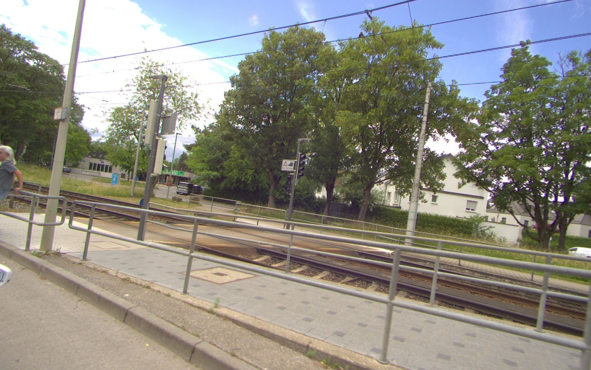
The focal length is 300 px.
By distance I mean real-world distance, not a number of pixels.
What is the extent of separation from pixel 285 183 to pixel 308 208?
419 cm

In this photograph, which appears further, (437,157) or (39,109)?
(39,109)

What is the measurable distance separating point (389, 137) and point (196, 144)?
3874 cm

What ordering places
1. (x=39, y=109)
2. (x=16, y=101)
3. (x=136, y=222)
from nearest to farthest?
(x=136, y=222), (x=16, y=101), (x=39, y=109)

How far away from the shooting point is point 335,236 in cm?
1517

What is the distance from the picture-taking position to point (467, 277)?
920 cm

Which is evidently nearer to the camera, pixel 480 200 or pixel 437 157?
pixel 437 157

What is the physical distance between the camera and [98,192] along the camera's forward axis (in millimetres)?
23096

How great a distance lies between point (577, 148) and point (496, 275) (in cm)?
1152

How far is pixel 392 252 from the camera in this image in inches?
458

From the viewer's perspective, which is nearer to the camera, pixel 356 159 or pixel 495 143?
pixel 356 159

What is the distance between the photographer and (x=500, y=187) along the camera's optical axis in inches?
860

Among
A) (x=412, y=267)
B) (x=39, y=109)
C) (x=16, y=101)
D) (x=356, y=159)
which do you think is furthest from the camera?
(x=39, y=109)

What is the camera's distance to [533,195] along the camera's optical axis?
20.5 meters

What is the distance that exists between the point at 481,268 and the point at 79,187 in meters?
32.5

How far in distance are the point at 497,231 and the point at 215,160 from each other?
120 feet

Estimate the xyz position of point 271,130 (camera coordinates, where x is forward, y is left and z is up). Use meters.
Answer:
(21.68, 1.82, 4.30)

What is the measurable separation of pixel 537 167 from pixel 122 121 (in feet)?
106

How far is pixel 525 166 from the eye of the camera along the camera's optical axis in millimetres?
17378

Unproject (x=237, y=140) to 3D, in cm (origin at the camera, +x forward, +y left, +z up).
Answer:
(2372, 465, 398)

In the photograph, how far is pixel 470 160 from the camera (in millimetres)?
20883

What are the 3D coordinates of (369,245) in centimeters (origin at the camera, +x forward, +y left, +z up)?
(1306, -312, -216)

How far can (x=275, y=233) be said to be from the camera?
496 inches
